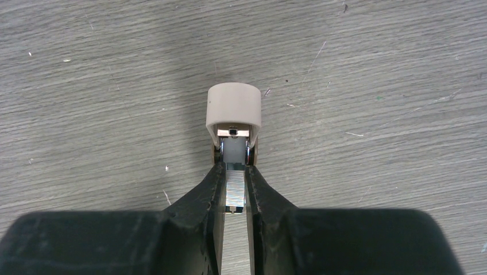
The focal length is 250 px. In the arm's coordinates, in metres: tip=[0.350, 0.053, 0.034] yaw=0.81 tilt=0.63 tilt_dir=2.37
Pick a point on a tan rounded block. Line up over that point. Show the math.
Tan rounded block: pixel (234, 109)
Where the gripper would land: (235, 170)
Error right in the picture ≈ 0.000 m
Error up in the picture ≈ 0.038 m
Picture right, in the arm's axes = (cos(yaw), sin(yaw)) = (cos(0.81), sin(0.81)) = (0.689, 0.724)
Picture up, in the arm's axes = (-sin(yaw), cos(yaw)) = (-0.724, 0.689)
Move = error right × picture right + error up × picture up = 0.000 × (0.689, 0.724) + 0.038 × (-0.724, 0.689) = (-0.028, 0.026) m
Target = tip + move = (0.350, 0.053) + (-0.028, 0.026) = (0.322, 0.079) m
Distance to move = √((-0.028)² + 0.026²) = 0.038 m
Lined up to begin with (within 0.02 m)? 0.038 ≥ 0.02, so no
